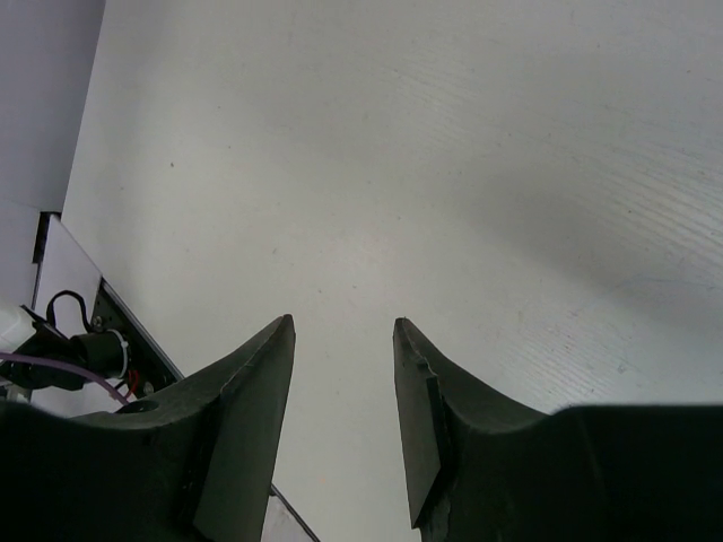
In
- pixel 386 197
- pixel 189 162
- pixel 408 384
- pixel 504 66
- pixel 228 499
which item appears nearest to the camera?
pixel 228 499

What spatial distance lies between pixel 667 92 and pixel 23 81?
76.8 centimetres

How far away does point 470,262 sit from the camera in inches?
12.20

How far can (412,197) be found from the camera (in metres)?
0.335

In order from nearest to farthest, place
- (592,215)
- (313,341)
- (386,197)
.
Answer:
(592,215), (386,197), (313,341)

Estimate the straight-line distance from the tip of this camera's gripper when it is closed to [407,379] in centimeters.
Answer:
4.0

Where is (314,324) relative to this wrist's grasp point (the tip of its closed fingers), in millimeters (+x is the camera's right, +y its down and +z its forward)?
(-36, 25, 248)

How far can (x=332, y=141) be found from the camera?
378mm

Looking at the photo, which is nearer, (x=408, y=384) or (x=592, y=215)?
(x=408, y=384)

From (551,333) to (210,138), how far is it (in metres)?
0.392

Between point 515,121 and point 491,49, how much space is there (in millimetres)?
54

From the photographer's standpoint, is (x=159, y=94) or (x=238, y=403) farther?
(x=159, y=94)

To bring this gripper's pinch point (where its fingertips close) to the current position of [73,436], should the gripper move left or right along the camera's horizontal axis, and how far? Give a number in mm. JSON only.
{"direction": "left", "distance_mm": 20}

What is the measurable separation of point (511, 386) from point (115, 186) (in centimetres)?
56.9

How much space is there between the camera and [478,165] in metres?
0.304

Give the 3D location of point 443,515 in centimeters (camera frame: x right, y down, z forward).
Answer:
(1.3, 3.9, 7.2)

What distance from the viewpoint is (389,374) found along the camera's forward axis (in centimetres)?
35.3

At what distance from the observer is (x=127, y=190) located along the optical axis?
583mm

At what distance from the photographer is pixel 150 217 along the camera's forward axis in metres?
0.550

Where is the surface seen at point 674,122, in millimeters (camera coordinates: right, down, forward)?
(171, -85, 239)

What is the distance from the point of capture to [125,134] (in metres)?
0.581

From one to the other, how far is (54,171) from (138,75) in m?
0.274

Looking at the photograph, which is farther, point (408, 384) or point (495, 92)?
point (495, 92)

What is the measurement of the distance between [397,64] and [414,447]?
0.312 m

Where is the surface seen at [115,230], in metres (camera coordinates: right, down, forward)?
(-0.338, -0.064, 0.603)

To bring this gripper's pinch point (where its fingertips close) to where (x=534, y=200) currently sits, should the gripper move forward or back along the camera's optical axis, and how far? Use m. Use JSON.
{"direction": "forward", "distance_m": 0.134}

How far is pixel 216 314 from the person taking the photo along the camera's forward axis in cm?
47.9
